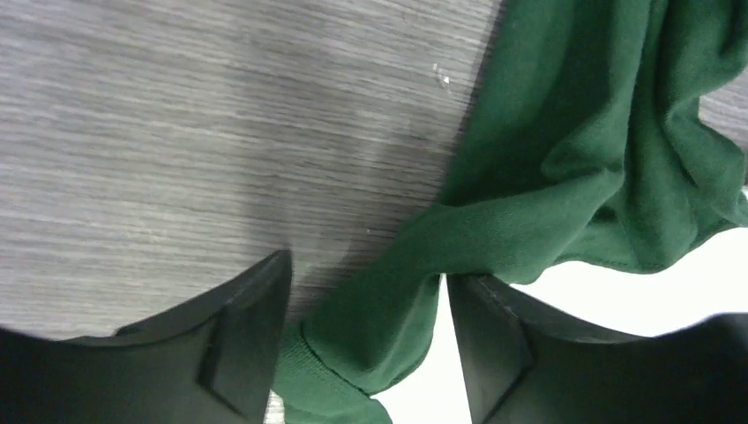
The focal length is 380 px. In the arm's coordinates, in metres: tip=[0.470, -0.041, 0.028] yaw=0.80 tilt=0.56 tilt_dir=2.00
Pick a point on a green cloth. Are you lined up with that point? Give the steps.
Green cloth: at (595, 180)
Spot straight below the gripper: (365, 260)
Error right in the picture ≈ 0.076 m
Error up in the picture ≈ 0.034 m
Picture right, in the arm's axes = (cos(yaw), sin(yaw)) = (cos(0.80), sin(0.80)) = (0.697, 0.717)
Picture up, in the arm's axes = (-sin(yaw), cos(yaw)) = (-0.717, 0.697)
Move = error right * picture right + error up * picture up = 0.076 * (0.697, 0.717) + 0.034 * (-0.717, 0.697) = (0.029, 0.078) m
New position = tip + move = (0.470, -0.041) + (0.029, 0.078) = (0.499, 0.037) m
Distance to move = sqrt(0.029^2 + 0.078^2) = 0.083 m
Lined up (within 0.02 m)? 0.083 >= 0.02, so no
